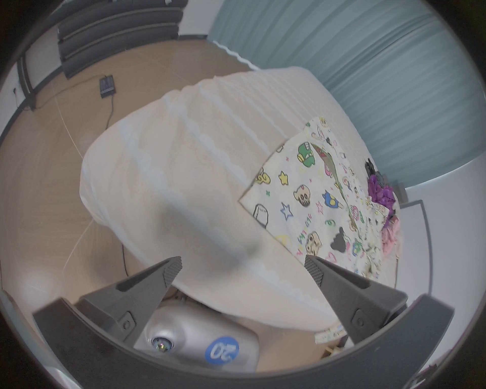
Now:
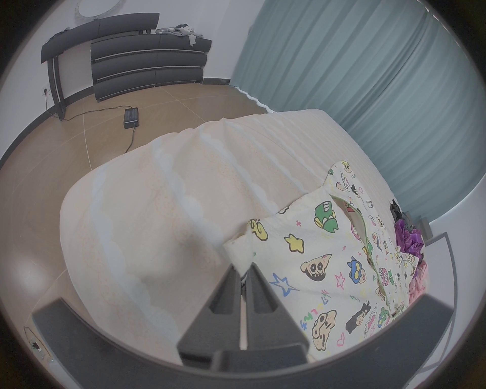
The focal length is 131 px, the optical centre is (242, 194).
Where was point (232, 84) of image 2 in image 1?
[210, 38]
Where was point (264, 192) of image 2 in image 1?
[254, 133]
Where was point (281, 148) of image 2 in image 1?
[265, 102]
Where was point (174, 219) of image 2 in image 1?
[197, 149]
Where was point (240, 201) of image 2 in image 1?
[239, 138]
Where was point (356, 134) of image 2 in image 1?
[339, 95]
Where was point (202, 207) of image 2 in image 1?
[214, 141]
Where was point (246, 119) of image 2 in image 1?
[234, 77]
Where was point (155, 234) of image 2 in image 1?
[185, 159]
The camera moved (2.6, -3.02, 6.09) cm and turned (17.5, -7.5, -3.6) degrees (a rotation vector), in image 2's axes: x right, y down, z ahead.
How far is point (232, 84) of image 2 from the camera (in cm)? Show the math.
Match in image 1: (210, 38)
Lens distortion: too large to triangulate
Depth ≈ 155.7 cm
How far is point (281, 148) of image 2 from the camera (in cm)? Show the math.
Match in image 1: (265, 102)
Lens distortion: too large to triangulate
Depth ≈ 23.8 cm
